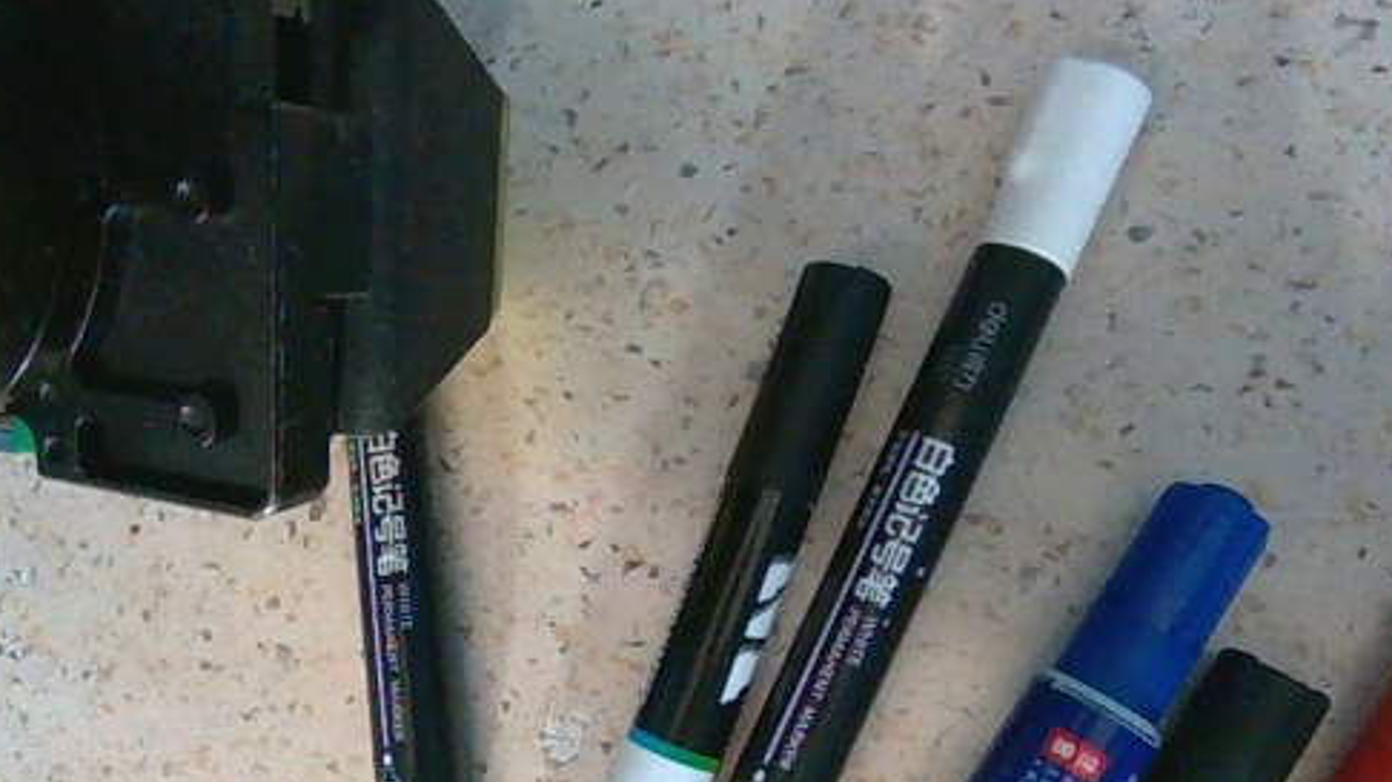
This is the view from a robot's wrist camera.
Operator: If this photo were printed on thin paper and viewed through the back against a light, would the white cap at x=1064, y=156 appear to the left or right of the long black cap at x=771, y=499?
Robot: left
Operator: Measuring x from the photo's centre, increasing to the right, is the white cap at x=1064, y=156's horizontal error negative or positive?
Robot: positive
